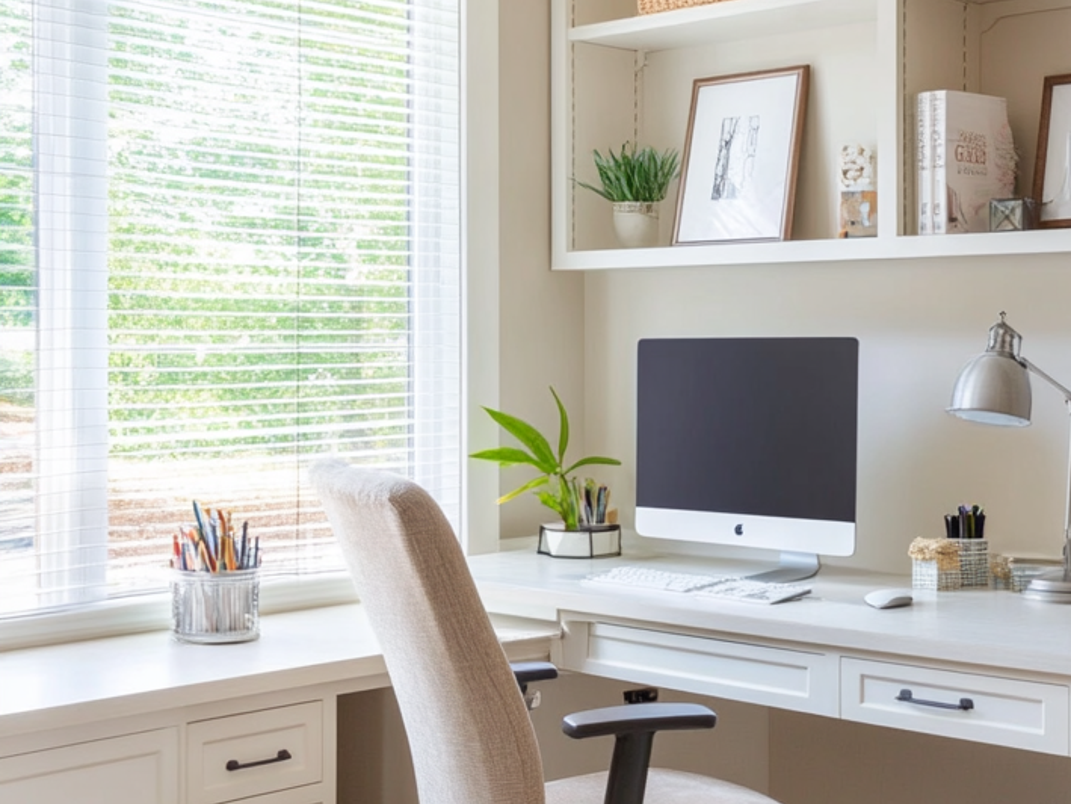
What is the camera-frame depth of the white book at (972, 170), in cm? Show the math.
Edges: (966, 92), (966, 232)
Physical span parallel to the image plane ~ 24.7 cm
Span in the image = 232 - 92 = 140 px
Focal length ~ 1580 px
Depth = focal length * physical span / span in the image = 1580 * 24.7 / 140 = 278.8 cm
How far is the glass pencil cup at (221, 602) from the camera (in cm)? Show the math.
Edges: (171, 606), (259, 606)
Physical span parallel to the image plane ~ 15.3 cm
Span in the image = 259 - 171 = 88 px
Depth = focal length * physical span / span in the image = 1580 * 15.3 / 88 = 274.7 cm
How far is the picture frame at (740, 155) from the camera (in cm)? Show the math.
Edges: (750, 73), (731, 242)
Physical span parallel to the image plane ~ 35.2 cm
Span in the image = sqrt((750 - 731)**2 + (242 - 73)**2) = 170 px
Depth = focal length * physical span / span in the image = 1580 * 35.2 / 170 = 327.2 cm
